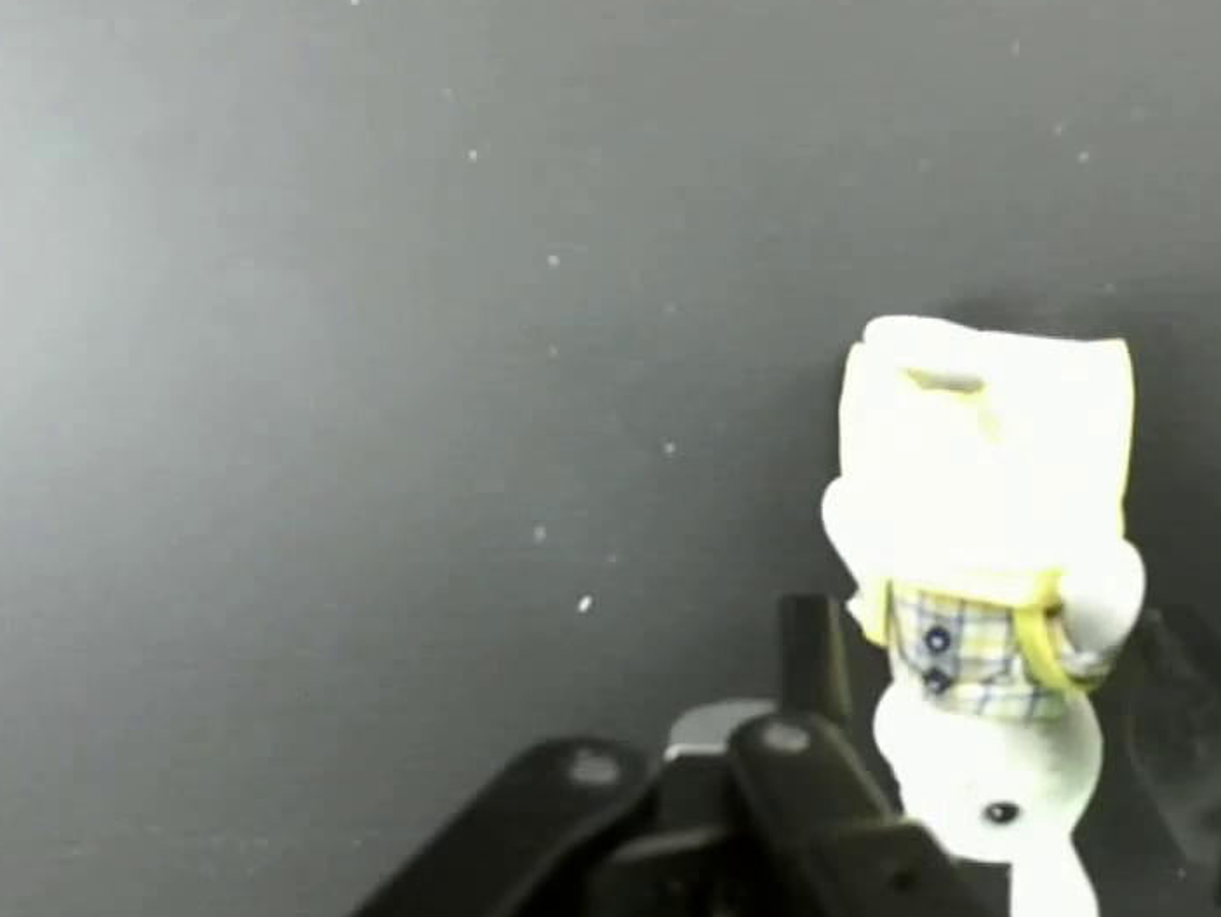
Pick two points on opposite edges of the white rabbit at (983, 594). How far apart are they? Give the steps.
True span ≈ 7.4 cm
Endpoints: (983, 334), (983, 860)
Span in the image = 860 − 334 = 526 px
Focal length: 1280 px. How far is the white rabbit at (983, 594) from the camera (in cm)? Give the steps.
Depth = focal length × true span / span in the image = 1280 × 7.4 / 526 = 18.0 cm
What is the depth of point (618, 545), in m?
0.20
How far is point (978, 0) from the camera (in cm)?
17.4
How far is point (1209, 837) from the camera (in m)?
0.14
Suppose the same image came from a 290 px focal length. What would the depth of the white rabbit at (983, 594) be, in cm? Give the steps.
Depth = focal length × true span / span in the image = 290 × 7.4 / 526 = 4.1 cm
